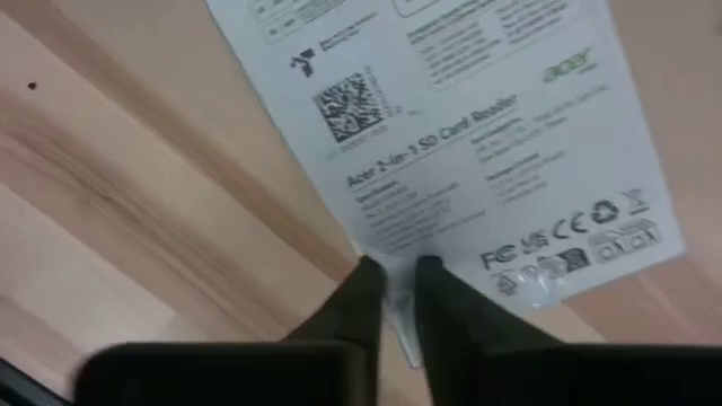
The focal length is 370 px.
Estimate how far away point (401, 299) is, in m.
0.098
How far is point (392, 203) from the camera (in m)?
0.092
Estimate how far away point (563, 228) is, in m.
0.092
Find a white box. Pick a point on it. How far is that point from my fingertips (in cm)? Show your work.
Where the fingertips would meet: at (398, 267), depth ≈ 10.9 cm
White box: at (452, 147), depth ≈ 9.0 cm
Ahead = object depth - fingertip depth = 9.0 - 10.9 = -1.9 cm
Right of the fingertips ≈ 1.1 cm
Down from the fingertips ≈ -3.3 cm
Straight-line distance = √(ahead² + right² + down²) = √((-1.9)² + 1.1² + (-3.3)²) = 4.0 cm
